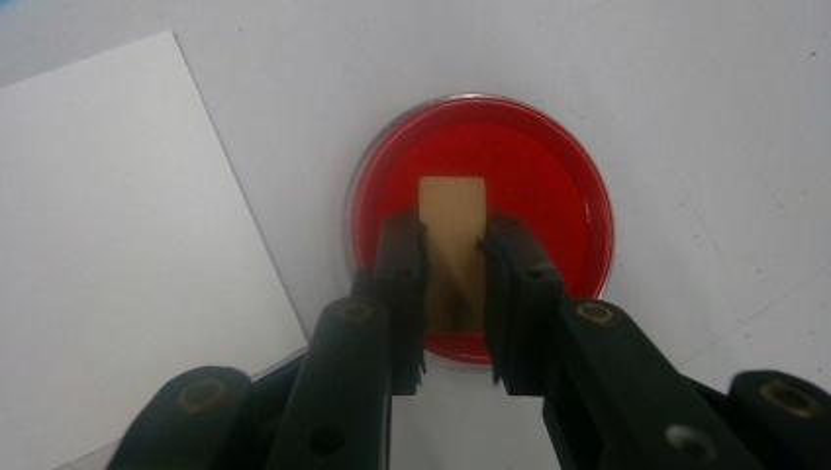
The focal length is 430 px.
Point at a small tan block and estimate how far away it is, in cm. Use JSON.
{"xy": [451, 208], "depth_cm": 9.7}
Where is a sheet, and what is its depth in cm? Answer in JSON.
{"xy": [106, 243], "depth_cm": 12.0}
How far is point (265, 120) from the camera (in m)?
0.129
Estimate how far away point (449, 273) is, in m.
0.097
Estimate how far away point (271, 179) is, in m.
0.128
